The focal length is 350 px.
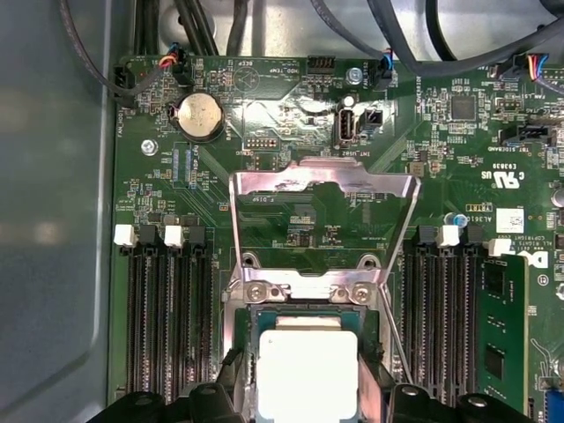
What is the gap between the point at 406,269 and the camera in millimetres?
160

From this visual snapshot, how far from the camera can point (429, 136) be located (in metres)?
0.164

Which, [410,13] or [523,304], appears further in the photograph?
[410,13]

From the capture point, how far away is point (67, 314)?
0.434 ft

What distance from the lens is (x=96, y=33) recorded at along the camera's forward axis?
0.485 ft

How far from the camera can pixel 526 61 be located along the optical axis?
14.8 centimetres

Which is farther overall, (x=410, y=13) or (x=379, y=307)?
(x=410, y=13)

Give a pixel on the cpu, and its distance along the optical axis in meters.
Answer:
[308, 374], 0.150 meters

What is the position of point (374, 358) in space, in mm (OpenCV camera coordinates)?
(37, 57, 139)

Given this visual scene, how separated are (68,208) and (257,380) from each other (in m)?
0.104

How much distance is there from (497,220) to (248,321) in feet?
0.412

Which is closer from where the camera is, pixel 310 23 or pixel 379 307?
pixel 379 307

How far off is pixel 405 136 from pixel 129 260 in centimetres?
13.9

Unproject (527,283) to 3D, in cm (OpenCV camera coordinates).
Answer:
(9.2, 2.5, 12.9)

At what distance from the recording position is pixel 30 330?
11.2cm

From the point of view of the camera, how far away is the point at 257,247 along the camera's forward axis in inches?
6.36

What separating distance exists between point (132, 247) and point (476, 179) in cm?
15.9

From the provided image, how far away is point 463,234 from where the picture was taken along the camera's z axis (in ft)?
0.486

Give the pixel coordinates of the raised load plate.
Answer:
(322,174)
